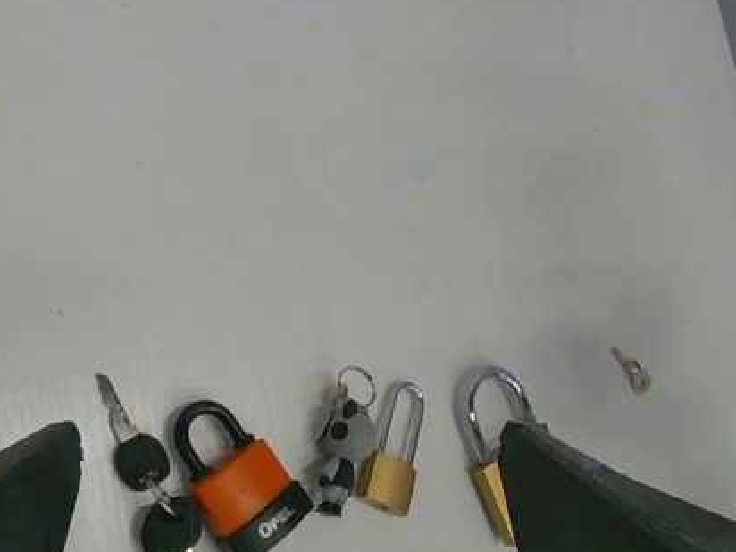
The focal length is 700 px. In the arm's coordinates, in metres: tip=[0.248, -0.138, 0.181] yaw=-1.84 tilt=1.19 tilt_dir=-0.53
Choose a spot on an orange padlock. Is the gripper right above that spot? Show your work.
Orange padlock: at (242, 490)
Spot straight below the gripper: (69, 477)
Offset right in the image ≈ 0.069 m
Offset up in the image ≈ -0.004 m
Image right, in the arm's axes = (cos(yaw), sin(yaw)) = (cos(-1.84), sin(-1.84)) = (-0.266, -0.964)
Image up, in the arm's axes = (-sin(yaw), cos(yaw)) = (0.964, -0.266)
Move = offset right × image right + offset up × image up = 0.069 × (-0.266, -0.964) + (-0.004) × (0.964, -0.266) = (-0.022, -0.065) m
Target = tip + move = (0.248, -0.138) + (-0.022, -0.065) = (0.226, -0.203) m
Distance to move = √((-0.022)² + (-0.065)²) = 0.069 m
Lined up (within 0.02 m)? 0.069 ≥ 0.02, so no
